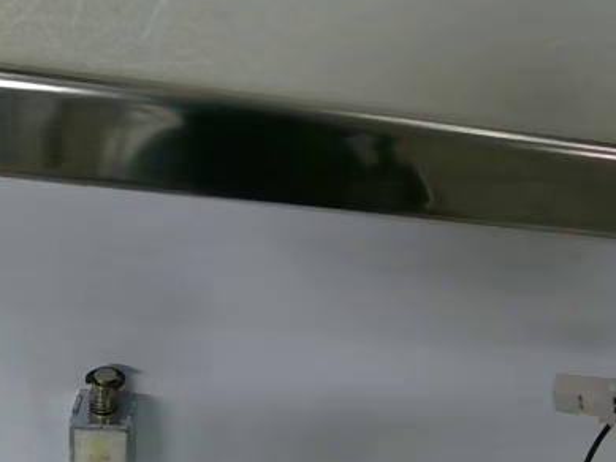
<question>How long is the white plug located at 567,393 at its longest point?</question>
<answer>1.3 cm.</answer>
